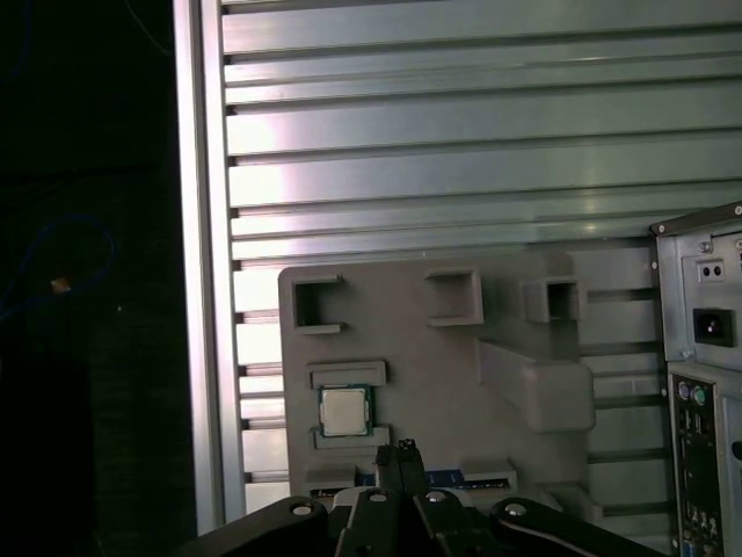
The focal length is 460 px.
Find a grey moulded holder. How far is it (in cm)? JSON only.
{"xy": [455, 293], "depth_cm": 33.6}
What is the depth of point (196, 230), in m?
0.35
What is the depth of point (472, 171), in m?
0.35
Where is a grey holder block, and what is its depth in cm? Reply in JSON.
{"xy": [550, 393], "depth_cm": 19.6}
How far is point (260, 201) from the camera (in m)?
0.35
